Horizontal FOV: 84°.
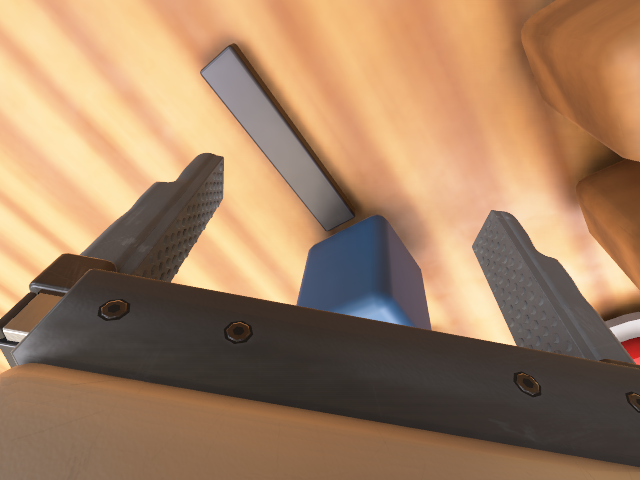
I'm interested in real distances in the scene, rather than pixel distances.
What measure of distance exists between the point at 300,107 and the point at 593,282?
0.764ft

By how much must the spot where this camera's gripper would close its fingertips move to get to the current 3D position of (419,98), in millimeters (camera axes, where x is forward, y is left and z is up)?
(41, -39, 61)

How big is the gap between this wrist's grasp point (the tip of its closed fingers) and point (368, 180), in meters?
0.078

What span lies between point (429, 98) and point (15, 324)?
19.4 centimetres

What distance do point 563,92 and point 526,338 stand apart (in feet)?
0.319

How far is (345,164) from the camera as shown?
0.720ft

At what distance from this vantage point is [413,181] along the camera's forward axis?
0.725ft

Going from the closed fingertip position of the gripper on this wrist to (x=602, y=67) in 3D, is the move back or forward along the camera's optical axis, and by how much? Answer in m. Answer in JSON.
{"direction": "back", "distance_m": 0.048}

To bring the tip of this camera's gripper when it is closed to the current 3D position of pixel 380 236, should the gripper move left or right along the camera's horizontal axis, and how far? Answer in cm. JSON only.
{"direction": "right", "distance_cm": 2.0}

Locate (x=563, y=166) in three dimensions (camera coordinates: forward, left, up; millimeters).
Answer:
(205, -140, 42)

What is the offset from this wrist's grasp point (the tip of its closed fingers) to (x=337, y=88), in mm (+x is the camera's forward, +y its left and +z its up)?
(43, 5, 67)

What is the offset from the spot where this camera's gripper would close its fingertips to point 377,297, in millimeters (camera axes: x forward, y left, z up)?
(13, -12, -42)

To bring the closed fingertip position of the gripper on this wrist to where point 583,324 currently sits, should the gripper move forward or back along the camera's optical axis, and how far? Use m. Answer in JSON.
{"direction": "back", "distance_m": 0.055}

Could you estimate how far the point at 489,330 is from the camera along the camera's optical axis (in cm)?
28.9

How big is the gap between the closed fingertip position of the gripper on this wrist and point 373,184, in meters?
0.079

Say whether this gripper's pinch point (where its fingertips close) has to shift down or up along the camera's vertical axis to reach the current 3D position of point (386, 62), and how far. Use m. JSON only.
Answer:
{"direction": "up", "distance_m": 0.076}

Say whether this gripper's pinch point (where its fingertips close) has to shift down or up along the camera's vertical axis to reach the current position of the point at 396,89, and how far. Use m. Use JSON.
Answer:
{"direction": "up", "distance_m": 0.065}

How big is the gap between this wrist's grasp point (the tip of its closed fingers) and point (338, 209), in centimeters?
7.6

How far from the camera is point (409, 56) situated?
18.1 centimetres

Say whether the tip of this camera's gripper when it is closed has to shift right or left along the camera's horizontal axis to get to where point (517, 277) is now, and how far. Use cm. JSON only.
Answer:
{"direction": "right", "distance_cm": 5.2}
